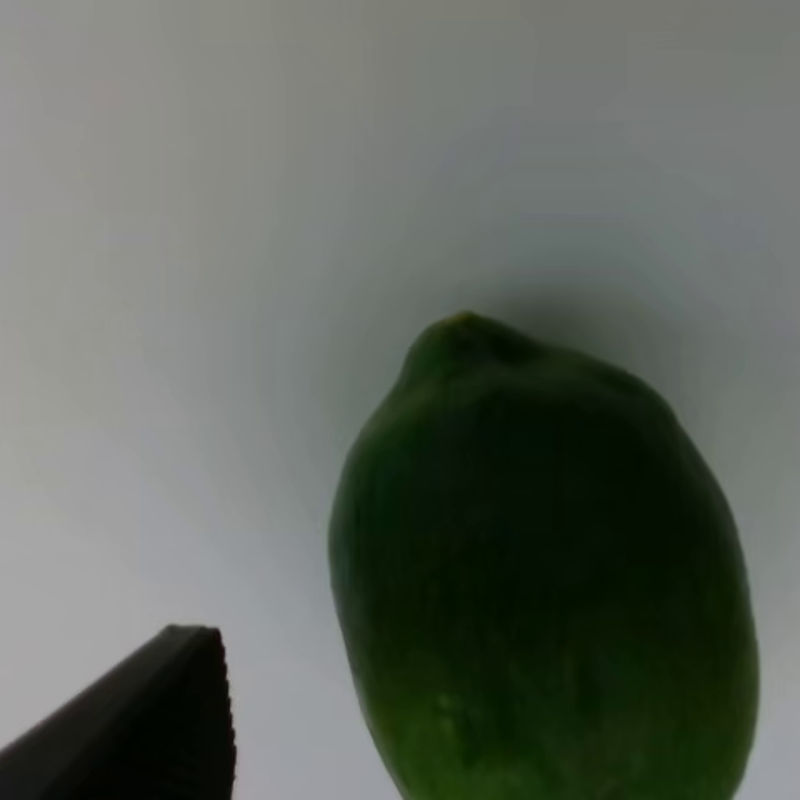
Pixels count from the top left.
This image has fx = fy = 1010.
How far does the camera sit from the green round fruit located at 545,569? (in inches)
Answer:
I'd say 4.3 inches.
What's the left-right and up-down distance between where the gripper is pointing and the green round fruit located at 545,569? (in inches)
Answer:
0.1 inches left and 0.7 inches up should do it.
